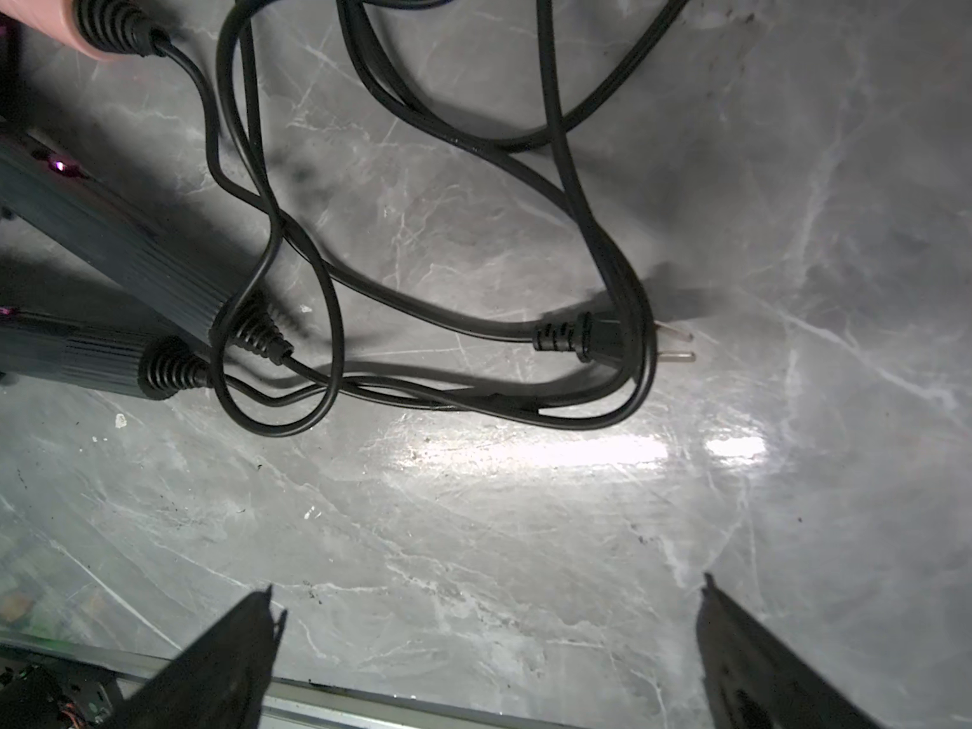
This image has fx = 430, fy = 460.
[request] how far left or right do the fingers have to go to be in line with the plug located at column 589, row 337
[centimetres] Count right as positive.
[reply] 4.3
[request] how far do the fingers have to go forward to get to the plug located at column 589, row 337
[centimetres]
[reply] 9.1
